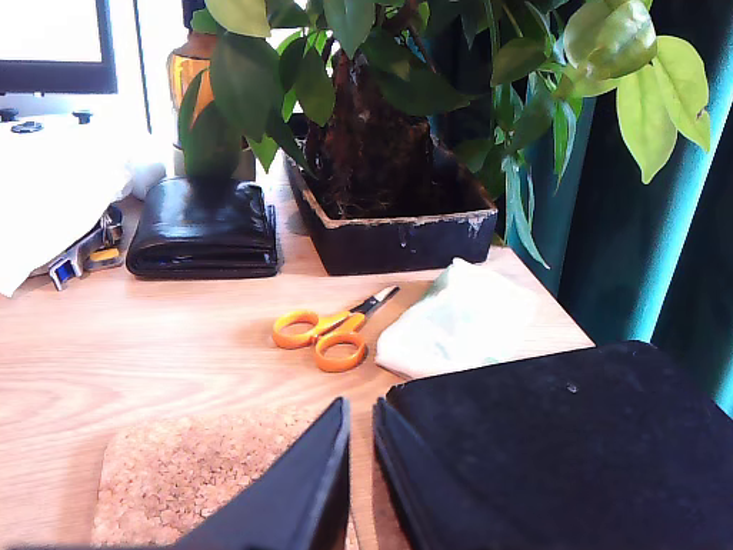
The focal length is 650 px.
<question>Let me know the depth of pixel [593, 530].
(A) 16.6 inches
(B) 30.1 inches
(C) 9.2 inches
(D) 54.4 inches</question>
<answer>C</answer>
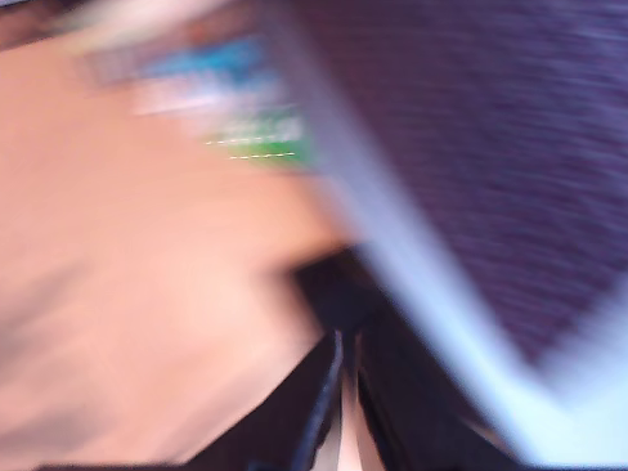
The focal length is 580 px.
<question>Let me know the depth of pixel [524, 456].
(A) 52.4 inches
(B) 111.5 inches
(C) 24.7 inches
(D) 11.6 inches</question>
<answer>D</answer>
